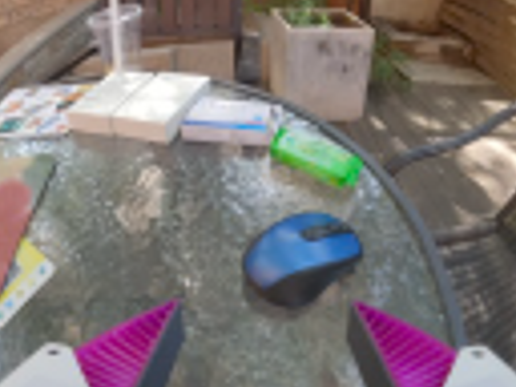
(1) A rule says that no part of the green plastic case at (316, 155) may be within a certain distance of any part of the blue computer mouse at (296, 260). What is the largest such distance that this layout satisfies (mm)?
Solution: about 68 mm
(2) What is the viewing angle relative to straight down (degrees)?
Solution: about 46 degrees
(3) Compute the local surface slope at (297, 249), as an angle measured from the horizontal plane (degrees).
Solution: about 9 degrees
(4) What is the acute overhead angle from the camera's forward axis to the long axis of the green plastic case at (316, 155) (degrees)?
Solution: about 59 degrees
